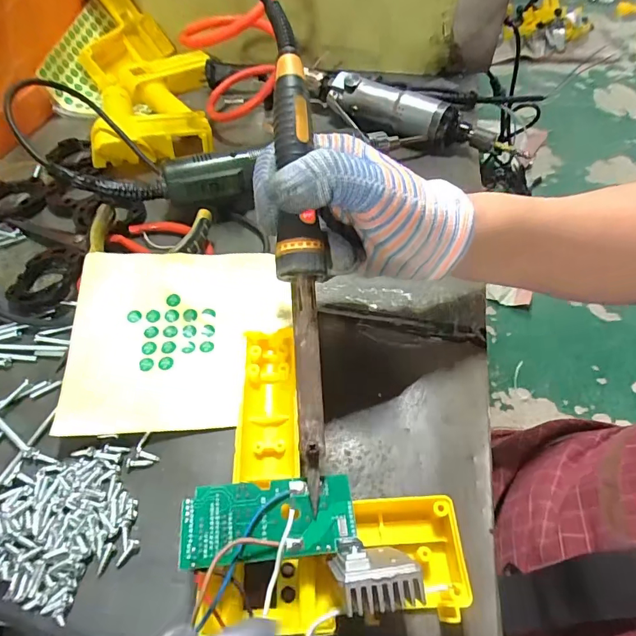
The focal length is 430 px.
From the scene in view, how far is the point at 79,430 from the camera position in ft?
0.801

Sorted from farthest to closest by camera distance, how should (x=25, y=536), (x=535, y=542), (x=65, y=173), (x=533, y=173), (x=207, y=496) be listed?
(x=533, y=173) → (x=65, y=173) → (x=535, y=542) → (x=25, y=536) → (x=207, y=496)

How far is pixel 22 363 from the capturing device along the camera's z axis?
290mm

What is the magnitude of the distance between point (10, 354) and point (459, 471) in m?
0.298

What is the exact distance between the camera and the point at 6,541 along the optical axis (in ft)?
0.717

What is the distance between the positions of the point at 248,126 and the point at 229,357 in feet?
1.091

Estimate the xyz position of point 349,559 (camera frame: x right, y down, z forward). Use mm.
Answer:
(13, 97, 173)

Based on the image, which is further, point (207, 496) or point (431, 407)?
point (431, 407)

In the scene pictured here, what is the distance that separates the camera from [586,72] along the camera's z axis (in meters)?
2.163

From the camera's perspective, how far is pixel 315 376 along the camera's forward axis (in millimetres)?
203

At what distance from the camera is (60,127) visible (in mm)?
514

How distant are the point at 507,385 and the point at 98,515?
1.135 metres

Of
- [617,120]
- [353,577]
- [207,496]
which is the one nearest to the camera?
[353,577]

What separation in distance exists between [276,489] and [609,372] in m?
1.222

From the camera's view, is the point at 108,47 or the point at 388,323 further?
the point at 108,47

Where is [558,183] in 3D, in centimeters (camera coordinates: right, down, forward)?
(95.8, -53.8, 171.2)

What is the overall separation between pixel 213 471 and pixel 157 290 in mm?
132

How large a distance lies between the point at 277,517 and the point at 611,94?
2.620 m

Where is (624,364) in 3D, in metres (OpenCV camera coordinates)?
(0.800, 0.121, 1.120)

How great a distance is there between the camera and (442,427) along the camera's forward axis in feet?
0.837

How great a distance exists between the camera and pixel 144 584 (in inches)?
8.15

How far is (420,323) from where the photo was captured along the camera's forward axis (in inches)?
11.96

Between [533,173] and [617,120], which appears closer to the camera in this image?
[533,173]
